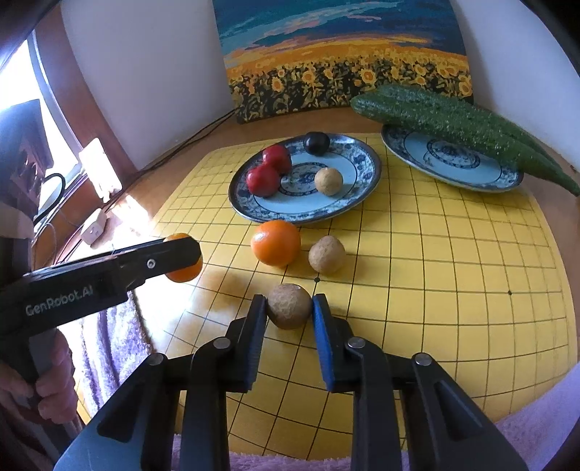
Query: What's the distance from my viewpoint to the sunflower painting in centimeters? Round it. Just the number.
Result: 31
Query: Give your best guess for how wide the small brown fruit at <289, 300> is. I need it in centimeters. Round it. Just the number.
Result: 2
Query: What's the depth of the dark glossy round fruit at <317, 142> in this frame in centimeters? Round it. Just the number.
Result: 22
